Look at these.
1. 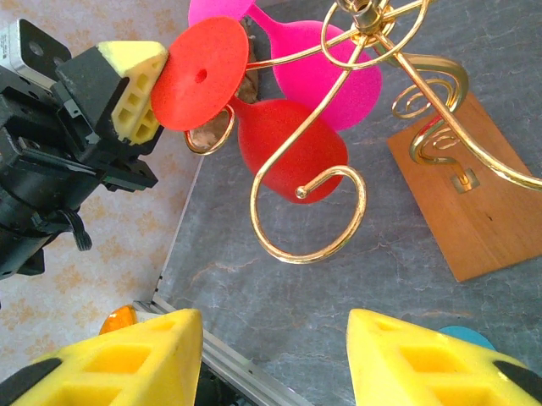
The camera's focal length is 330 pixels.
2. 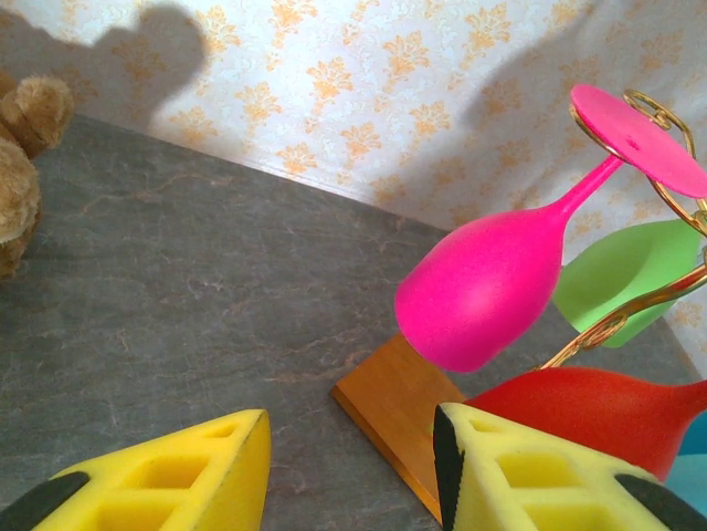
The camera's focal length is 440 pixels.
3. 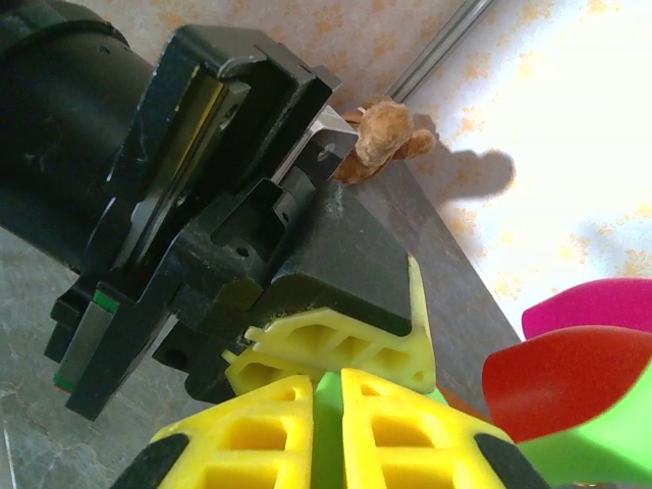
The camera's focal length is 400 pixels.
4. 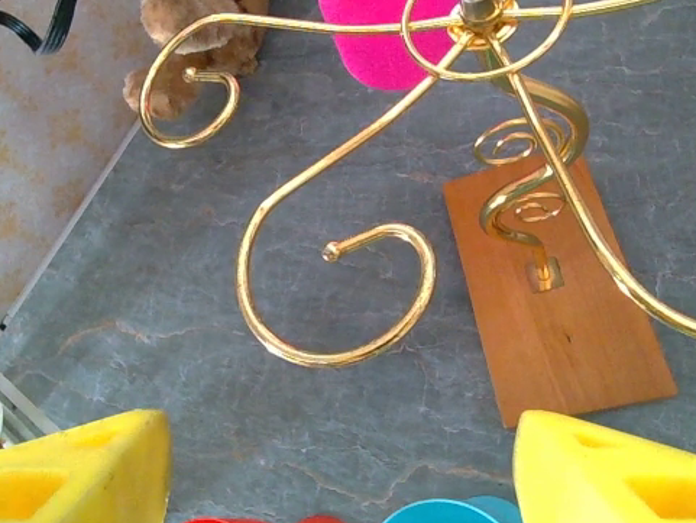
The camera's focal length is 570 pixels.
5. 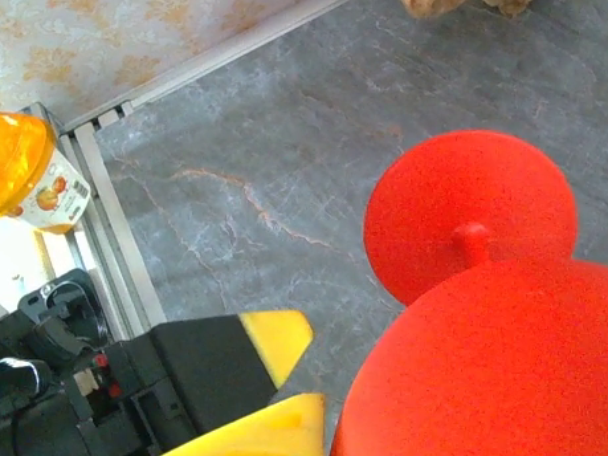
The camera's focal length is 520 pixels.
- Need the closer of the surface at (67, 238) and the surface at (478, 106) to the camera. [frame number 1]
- the surface at (478, 106)
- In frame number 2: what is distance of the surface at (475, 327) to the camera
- 10 in
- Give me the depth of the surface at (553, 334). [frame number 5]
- 3 in
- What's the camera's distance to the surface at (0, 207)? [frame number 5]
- 17 in
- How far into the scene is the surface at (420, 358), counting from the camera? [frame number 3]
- 4 in
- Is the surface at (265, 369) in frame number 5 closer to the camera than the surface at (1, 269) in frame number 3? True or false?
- true
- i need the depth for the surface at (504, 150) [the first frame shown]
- 15 in
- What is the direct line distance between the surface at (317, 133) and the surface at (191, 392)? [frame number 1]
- 8 in
